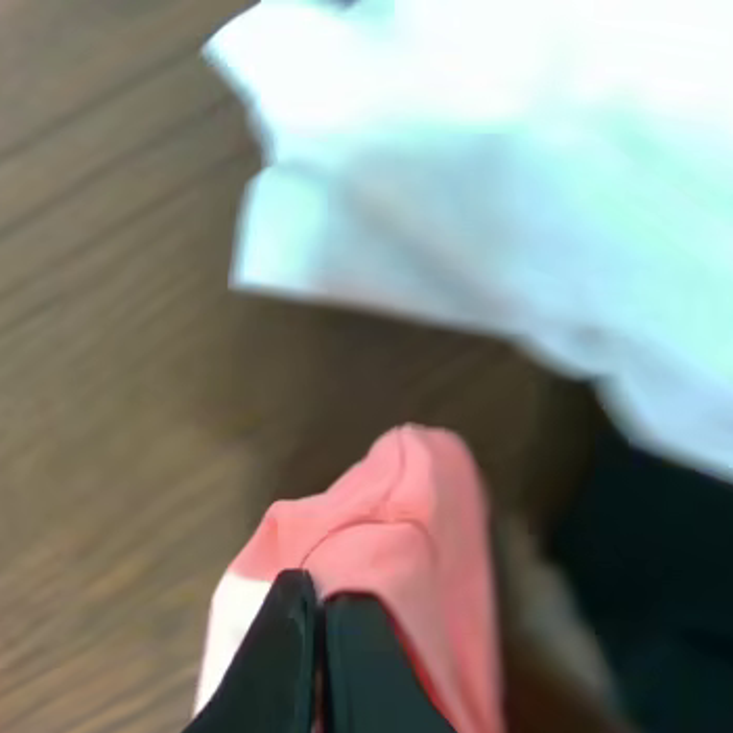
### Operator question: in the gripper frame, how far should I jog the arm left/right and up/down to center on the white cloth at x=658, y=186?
Go 6.1 cm right and 5.1 cm up.

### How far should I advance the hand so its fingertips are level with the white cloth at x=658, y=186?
5.3 cm ahead.

